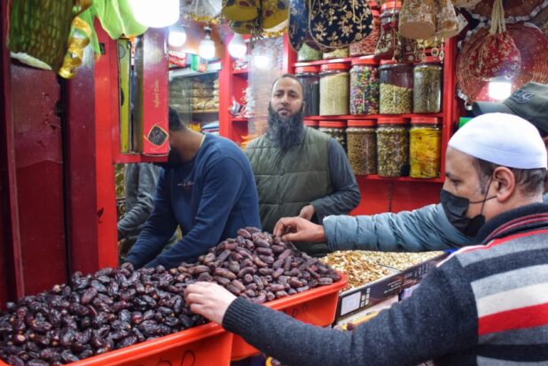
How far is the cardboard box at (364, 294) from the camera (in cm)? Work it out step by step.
Endpoints: (336, 310), (401, 279)
Real size ≈ 34.8 cm
Size in the image = √((401 - 336)² + (310 - 279)²) = 72 px
Focal length ≈ 480 px
Depth = focal length · real size / size in the image = 480 · 34.8 / 72 = 232.0 cm
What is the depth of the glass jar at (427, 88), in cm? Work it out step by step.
Endpoints: (428, 63), (427, 113)
Real size ≈ 39.4 cm
Size in the image = √((428 - 427)² + (113 - 63)²) = 50 px
Depth = focal length · real size / size in the image = 480 · 39.4 / 50 = 378.2 cm
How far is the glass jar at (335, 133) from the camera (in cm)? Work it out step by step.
Endpoints: (344, 121), (344, 149)
Real size ≈ 24.0 cm
Size in the image = 149 - 121 = 28 px
Depth = focal length · real size / size in the image = 480 · 24.0 / 28 = 411.4 cm
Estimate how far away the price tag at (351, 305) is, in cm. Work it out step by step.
Endpoints: (360, 291), (340, 315)
Real size ≈ 14.1 cm
Size in the image = √((360 - 340)² + (315 - 291)²) = 31 px
Depth = focal length · real size / size in the image = 480 · 14.1 / 31 = 218.3 cm
